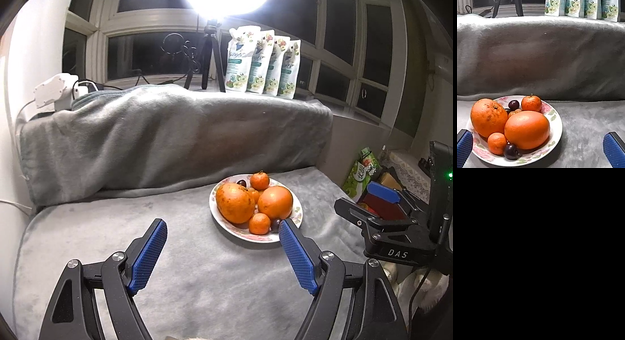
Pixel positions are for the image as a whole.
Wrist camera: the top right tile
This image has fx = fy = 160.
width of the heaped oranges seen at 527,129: 2.9 in
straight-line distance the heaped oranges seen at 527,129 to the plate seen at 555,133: 2.4 in
